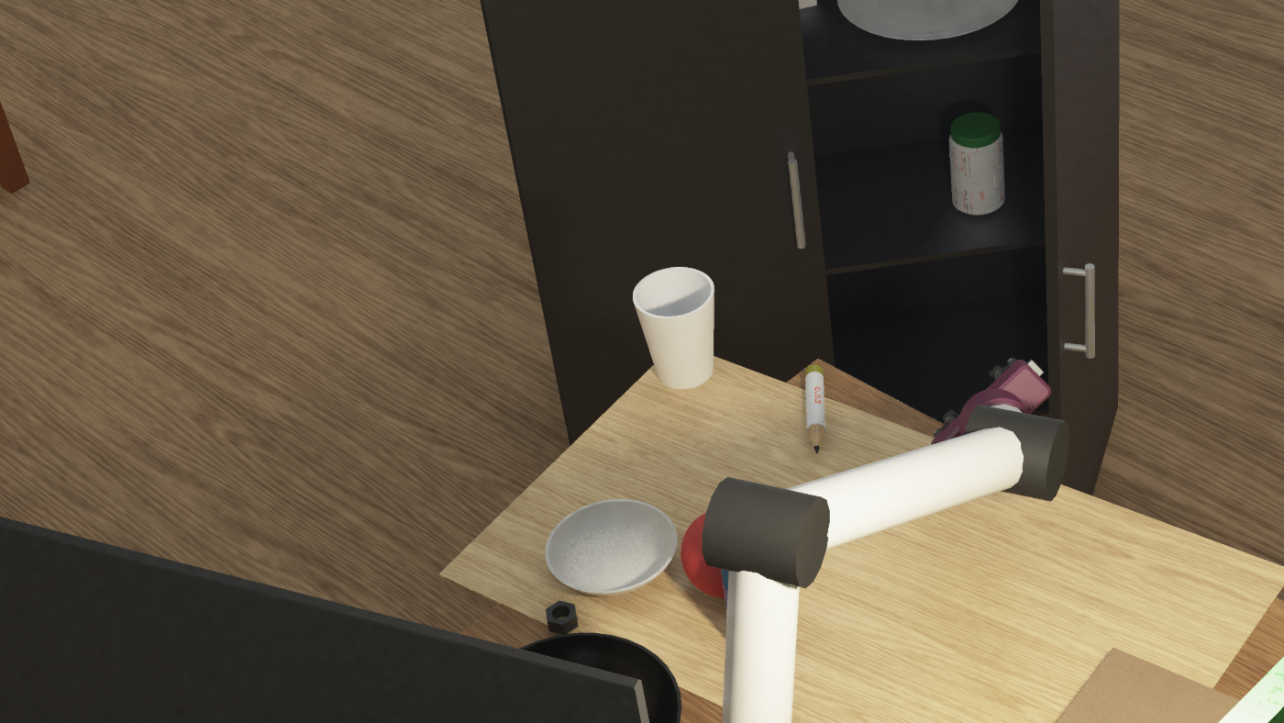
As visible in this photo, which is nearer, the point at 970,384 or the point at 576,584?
the point at 576,584

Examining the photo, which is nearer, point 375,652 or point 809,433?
point 375,652

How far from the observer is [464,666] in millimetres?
1272

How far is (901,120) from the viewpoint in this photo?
3181 millimetres

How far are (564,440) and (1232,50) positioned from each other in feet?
4.523

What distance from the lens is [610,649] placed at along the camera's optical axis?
190.5cm

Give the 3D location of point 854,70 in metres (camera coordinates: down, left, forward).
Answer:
(-0.360, -0.263, 2.823)

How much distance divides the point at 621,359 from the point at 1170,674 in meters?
1.354

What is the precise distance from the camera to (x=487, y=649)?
1.255m

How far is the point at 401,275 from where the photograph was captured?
3.640 meters

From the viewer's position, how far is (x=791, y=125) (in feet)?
9.330

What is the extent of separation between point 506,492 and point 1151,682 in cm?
152.6

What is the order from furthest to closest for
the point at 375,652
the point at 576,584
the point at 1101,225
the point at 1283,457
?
the point at 1283,457 → the point at 1101,225 → the point at 576,584 → the point at 375,652

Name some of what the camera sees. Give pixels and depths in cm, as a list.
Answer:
- nut (560,612): 200.0 cm
- cup (678,324): 215.3 cm

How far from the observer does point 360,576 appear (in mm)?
3121

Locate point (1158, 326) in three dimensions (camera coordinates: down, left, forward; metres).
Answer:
(-0.051, -0.748, 3.305)

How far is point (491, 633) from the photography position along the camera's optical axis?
200.1 centimetres

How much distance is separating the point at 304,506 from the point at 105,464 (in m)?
0.341
